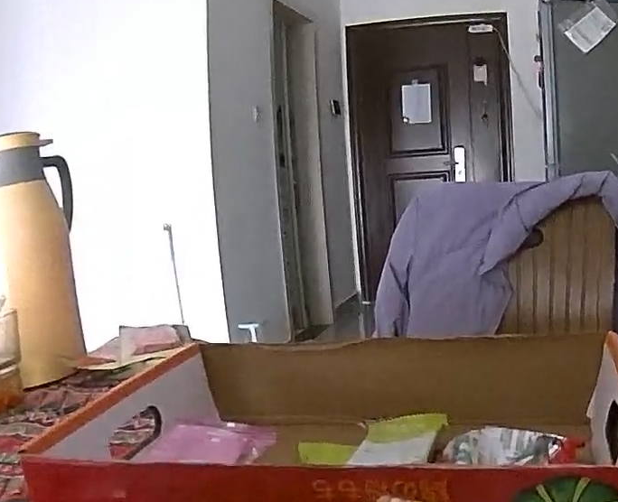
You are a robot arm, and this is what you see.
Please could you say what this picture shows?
The picture shows an indoor room with a cardboard box of small packets in front, a yellow jug on the left, a garment draped over a chair, and a dark door behind.
Which of the pink packet @ (203,443) and the spot at pixel (200,26) is the camera farther from?
The spot at pixel (200,26).
Find the distance between the purple jacket @ (449,255) and the camera. A rough figure will do. Don't use digits.
One hundred twenty-nine centimetres.
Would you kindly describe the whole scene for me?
An open cardboard box with a red and orange outside sits in the foreground on a patterned cloth, with pink, yellow-green and silvery packets inside it. To the left stands a tall yellow jug with a dark handle, and to the right a purple garment hangs over a wooden chair back. In the background there is a dark brown door with a paper stuck on it, next to pale walls and a doorway.
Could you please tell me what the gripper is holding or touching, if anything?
Nothing that can be seen
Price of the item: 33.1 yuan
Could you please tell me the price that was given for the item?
The price given is 33.1 yuan.
What's the range from the camera to the spot at pixel (535,401)? A rough figure will do. Don't use digits.
Forty-six centimetres.
